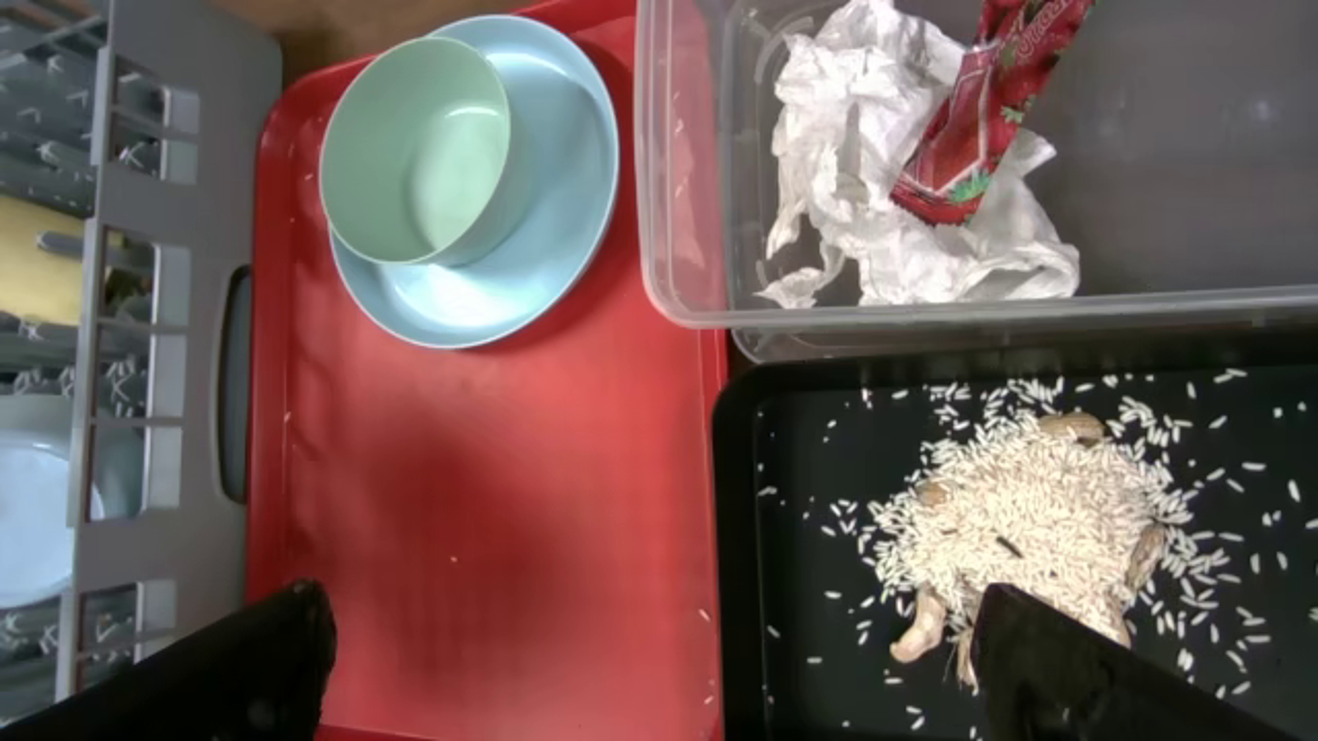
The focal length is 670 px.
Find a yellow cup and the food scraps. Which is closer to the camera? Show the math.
Yellow cup: pixel (31, 229), depth ≈ 36.2 cm
Food scraps: pixel (1030, 517), depth ≈ 26.8 cm
Compare the depths: 26.8 < 36.2
Answer: food scraps
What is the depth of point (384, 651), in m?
0.37
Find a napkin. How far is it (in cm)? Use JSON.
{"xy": [865, 124], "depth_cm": 26.6}
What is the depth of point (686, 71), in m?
0.26
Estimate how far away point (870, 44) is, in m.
0.28
